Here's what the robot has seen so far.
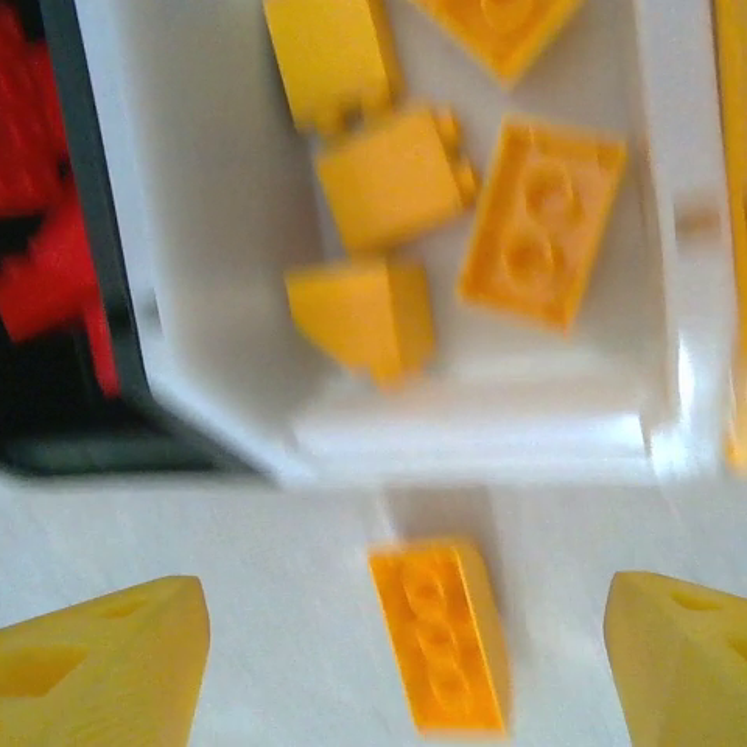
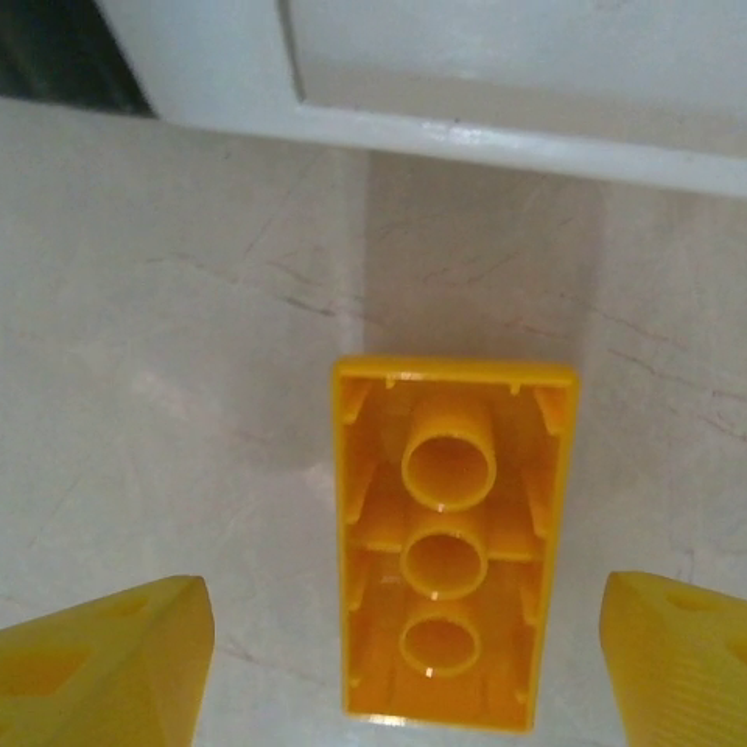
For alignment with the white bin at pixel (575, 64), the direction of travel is right.
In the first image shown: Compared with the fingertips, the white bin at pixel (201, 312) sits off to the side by 5 cm to the left.
